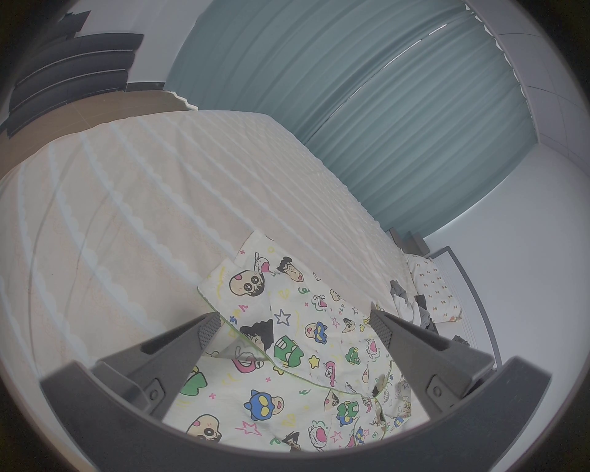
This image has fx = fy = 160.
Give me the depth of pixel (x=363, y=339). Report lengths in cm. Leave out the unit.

32.6

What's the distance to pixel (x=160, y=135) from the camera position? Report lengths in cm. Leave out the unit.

25.6

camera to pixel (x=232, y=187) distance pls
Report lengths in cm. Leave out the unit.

32.8

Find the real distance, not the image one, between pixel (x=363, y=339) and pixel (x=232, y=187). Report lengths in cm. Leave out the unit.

46.8

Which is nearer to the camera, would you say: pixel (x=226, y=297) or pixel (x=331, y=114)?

pixel (x=226, y=297)

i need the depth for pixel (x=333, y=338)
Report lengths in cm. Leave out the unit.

27.8

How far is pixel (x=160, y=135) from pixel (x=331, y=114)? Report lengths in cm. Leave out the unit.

123.4

